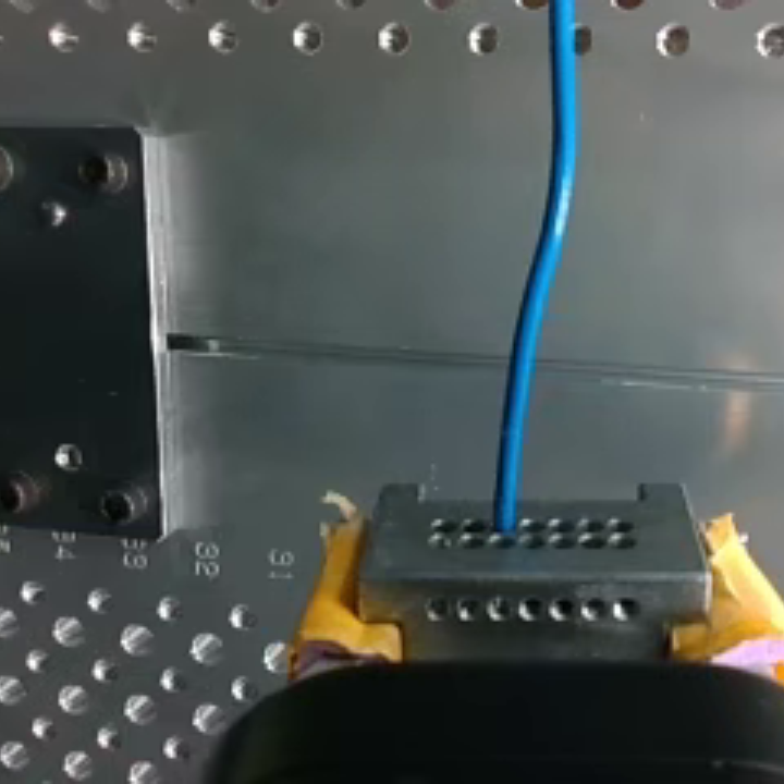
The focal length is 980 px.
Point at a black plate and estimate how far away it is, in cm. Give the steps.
Pixel: (63, 328)
Edge pixels: (48, 129), (80, 529)
Apparent span = √((80 − 48)² + (529 − 129)²) = 401 px
Physical span ≈ 9.8 cm
Distance = focal length × physical span / apparent span = 980 × 9.8 / 401 = 24.0 cm
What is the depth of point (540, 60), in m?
0.209
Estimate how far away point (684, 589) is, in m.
0.121
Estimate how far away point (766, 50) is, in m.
0.201
